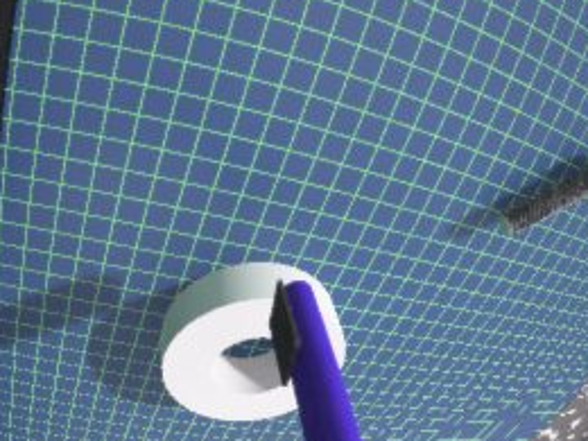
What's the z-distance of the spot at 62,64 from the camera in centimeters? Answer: 13.0 cm
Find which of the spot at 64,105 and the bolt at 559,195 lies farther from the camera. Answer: The bolt at 559,195
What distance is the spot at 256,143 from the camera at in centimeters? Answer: 15.7 cm
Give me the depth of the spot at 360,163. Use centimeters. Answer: 16.9 cm
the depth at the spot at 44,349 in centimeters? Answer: 18.6 cm
